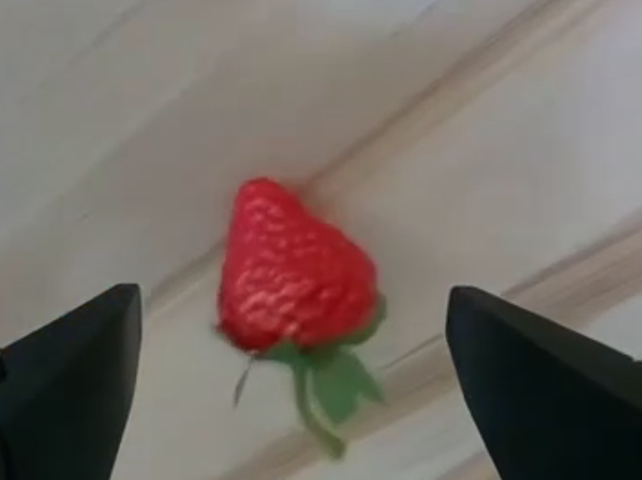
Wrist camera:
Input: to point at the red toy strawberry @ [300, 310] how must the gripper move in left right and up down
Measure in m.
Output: 0.000 metres to the right / 0.001 metres up.
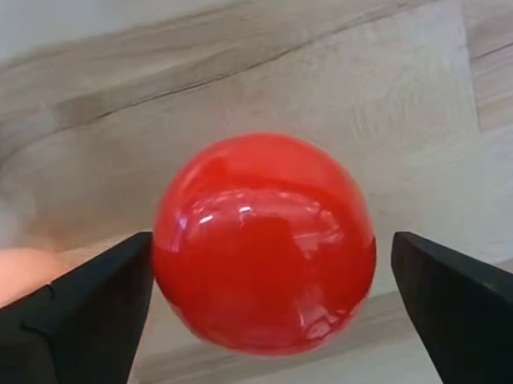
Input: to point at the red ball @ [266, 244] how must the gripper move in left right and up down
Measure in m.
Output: 0.006 metres to the left / 0.012 metres up.
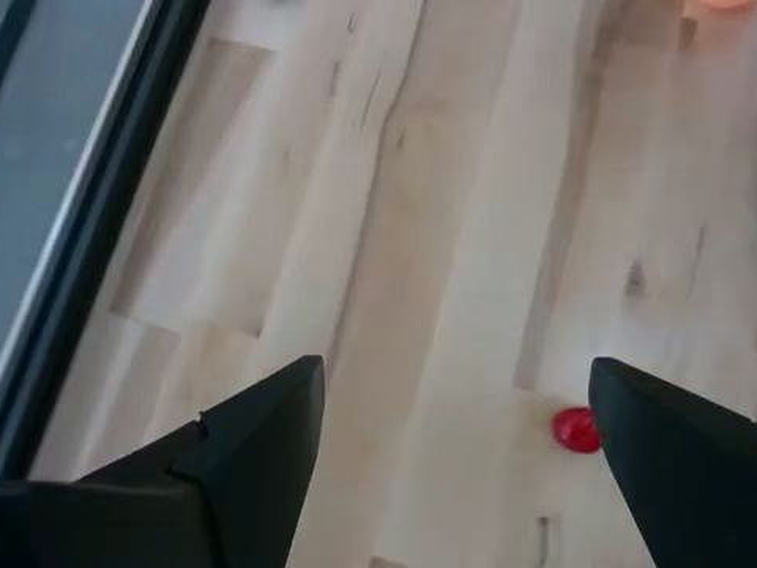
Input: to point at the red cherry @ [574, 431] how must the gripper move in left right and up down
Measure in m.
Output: 0.064 metres to the right / 0.085 metres down.
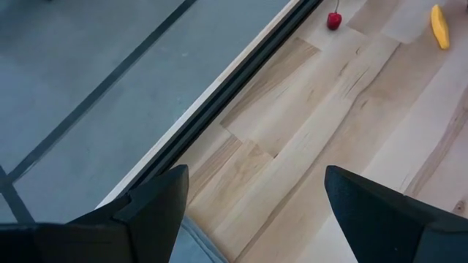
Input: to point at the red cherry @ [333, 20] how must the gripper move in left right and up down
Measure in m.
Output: 0.126 metres to the right / 0.092 metres up.
